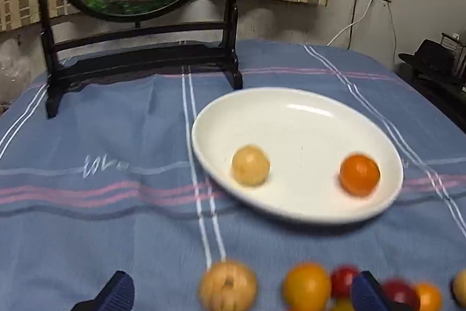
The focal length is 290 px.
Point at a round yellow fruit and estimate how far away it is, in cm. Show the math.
Location: (250, 164)
Opposite edges: (250, 144), (250, 186)
Span in pixels = 186 - 144 = 42 px
Actual span ≈ 4.2 cm
Depth = focal length * actual span / span in pixels = 290 * 4.2 / 42 = 29.0 cm
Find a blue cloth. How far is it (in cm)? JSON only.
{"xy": [65, 201], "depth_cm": 26.3}
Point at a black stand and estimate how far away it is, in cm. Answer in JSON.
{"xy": [91, 69], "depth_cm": 43.7}
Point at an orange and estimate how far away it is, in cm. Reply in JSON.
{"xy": [358, 172], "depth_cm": 27.9}
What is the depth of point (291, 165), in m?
0.330
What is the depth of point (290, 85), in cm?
48.7
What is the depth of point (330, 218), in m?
0.238
